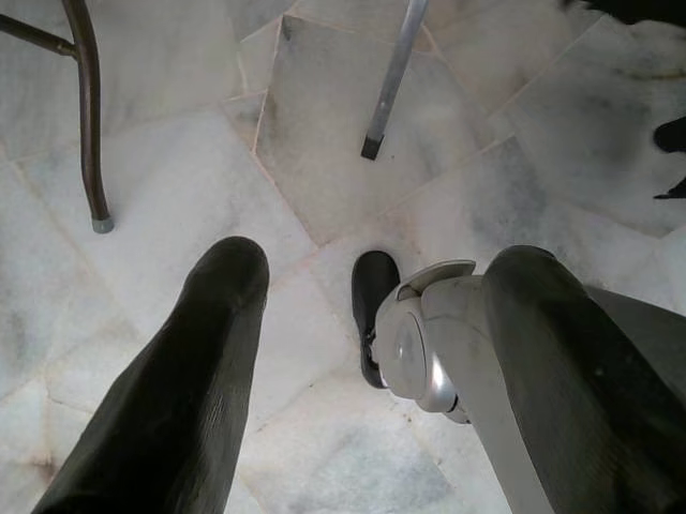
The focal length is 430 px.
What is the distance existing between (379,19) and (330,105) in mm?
136

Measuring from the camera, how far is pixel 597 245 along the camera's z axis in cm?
61.0

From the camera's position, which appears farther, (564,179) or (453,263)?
(564,179)

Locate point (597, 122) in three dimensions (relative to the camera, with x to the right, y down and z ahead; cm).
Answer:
(35.3, -19.3, 60.6)

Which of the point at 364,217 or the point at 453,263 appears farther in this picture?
the point at 364,217

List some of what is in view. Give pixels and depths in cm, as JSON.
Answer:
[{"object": "pale floor tiles", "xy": [162, 161], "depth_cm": 58.1}]

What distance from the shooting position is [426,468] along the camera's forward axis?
602 mm

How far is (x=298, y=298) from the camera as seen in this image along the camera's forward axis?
1.952 ft

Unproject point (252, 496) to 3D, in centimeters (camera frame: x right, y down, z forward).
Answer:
(-13.3, 33.3, 59.9)

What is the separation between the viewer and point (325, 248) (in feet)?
1.95

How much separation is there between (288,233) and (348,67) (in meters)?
0.24

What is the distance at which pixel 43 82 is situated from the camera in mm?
567

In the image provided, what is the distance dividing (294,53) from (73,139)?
1.049 ft

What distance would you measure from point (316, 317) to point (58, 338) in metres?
0.35

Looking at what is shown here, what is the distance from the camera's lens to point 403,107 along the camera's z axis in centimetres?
59.5

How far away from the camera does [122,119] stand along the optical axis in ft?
1.89

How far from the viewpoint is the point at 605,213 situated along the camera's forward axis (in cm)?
60.9
